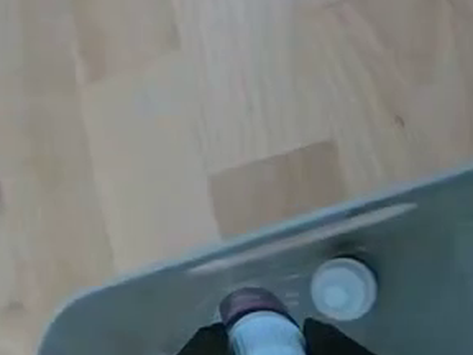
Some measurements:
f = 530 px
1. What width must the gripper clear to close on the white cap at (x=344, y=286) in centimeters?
1.7 centimetres
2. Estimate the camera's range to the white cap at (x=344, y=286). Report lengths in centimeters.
14.5 centimetres
